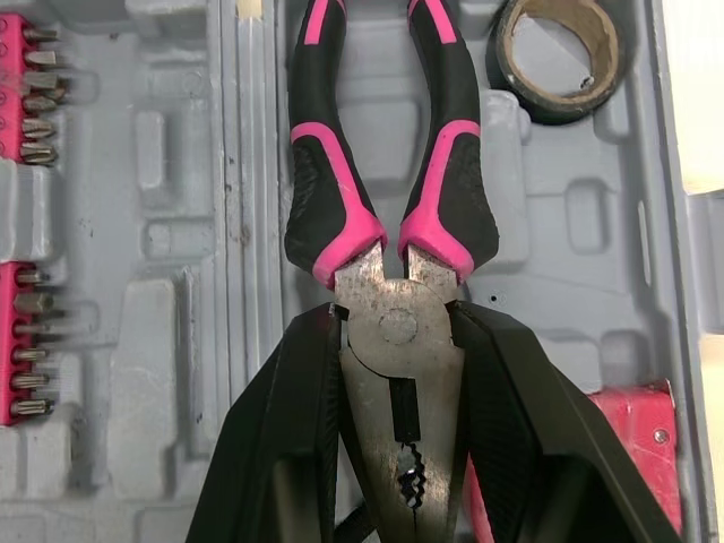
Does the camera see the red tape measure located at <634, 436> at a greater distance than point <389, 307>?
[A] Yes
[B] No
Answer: A
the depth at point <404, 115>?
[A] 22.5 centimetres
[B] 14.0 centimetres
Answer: B
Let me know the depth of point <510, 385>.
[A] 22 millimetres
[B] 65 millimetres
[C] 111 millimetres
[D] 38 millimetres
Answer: B
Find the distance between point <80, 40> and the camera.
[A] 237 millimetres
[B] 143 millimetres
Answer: B
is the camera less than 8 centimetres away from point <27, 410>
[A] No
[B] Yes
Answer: A
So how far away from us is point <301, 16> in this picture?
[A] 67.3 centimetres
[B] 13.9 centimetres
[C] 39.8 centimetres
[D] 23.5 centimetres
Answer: B
